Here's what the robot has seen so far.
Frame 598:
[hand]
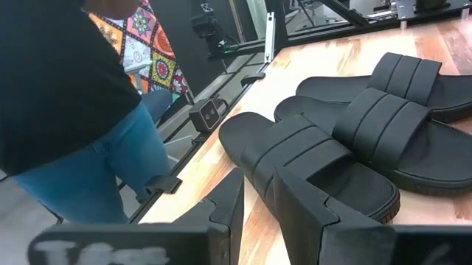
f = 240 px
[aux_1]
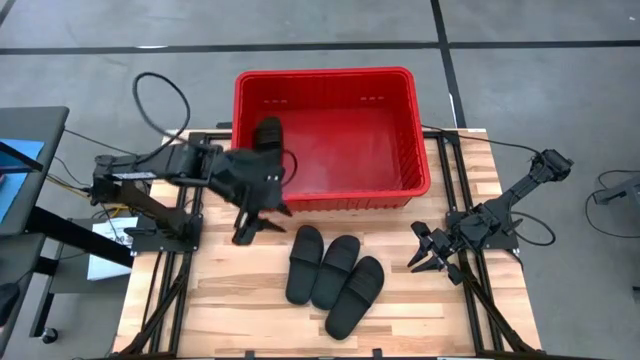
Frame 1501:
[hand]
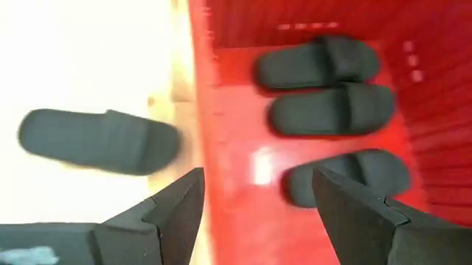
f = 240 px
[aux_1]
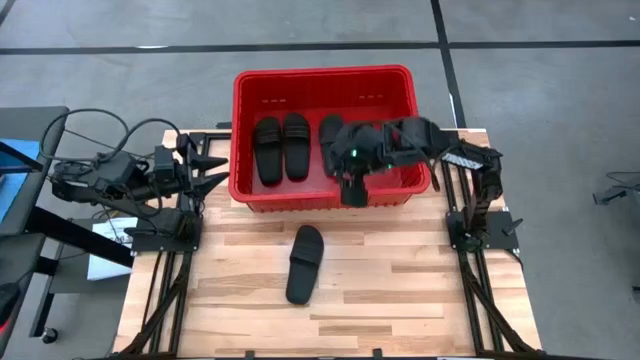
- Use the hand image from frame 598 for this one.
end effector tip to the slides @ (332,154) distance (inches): 5.7
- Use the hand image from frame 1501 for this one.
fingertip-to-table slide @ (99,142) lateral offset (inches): left by 8.2
